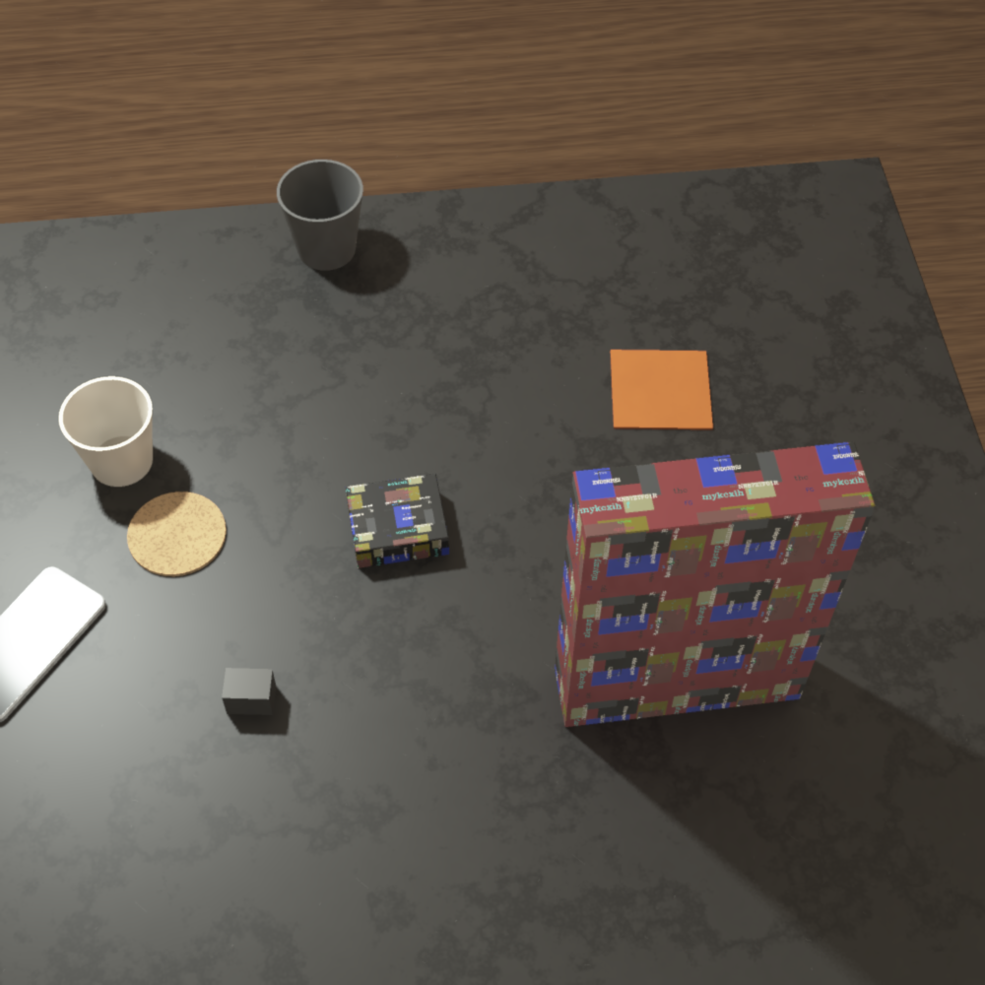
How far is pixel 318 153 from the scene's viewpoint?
8.489 ft

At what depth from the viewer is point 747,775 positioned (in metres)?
1.285

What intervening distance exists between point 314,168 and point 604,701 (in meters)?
0.641

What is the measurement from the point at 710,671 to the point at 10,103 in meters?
1.901

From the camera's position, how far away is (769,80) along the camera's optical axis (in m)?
2.698

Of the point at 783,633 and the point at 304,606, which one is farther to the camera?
the point at 304,606

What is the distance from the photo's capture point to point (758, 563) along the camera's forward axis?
1.118m

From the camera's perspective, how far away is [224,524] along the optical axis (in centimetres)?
141.3

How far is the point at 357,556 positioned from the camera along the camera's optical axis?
1375 mm

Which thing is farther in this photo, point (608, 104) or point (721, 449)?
point (608, 104)

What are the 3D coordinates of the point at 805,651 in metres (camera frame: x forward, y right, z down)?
(1.248, 0.254, 0.129)

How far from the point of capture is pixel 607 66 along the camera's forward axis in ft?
8.903

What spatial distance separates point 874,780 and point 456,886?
359 millimetres

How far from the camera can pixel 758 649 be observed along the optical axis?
1.234m

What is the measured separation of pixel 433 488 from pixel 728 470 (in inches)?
15.27

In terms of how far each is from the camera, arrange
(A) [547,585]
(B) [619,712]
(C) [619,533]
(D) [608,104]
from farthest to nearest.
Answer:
(D) [608,104], (A) [547,585], (B) [619,712], (C) [619,533]

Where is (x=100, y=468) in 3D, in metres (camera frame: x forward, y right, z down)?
(1.406, -0.357, -0.022)
